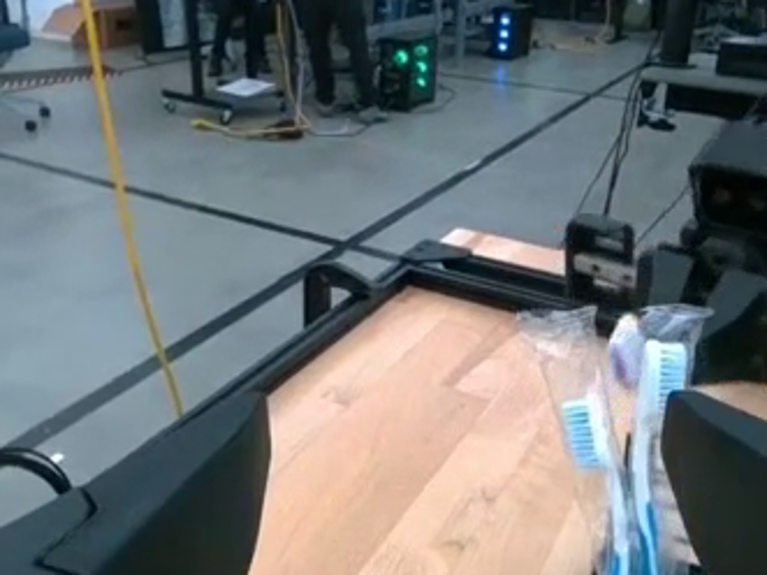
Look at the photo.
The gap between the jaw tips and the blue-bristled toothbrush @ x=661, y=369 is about 22 centimeters.
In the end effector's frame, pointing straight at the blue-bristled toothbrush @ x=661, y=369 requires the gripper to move down.
